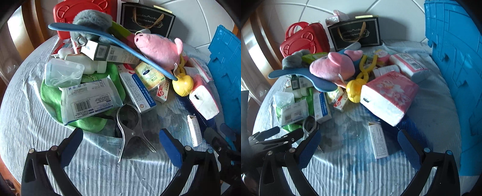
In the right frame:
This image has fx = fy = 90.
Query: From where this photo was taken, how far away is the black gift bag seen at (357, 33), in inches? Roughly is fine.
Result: 16
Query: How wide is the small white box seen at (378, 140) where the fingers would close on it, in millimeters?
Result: 27
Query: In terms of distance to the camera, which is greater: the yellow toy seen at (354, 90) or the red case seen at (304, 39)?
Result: red case
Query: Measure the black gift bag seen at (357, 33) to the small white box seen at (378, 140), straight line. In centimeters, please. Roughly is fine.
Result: 51
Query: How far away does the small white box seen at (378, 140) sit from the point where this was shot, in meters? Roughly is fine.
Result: 0.17
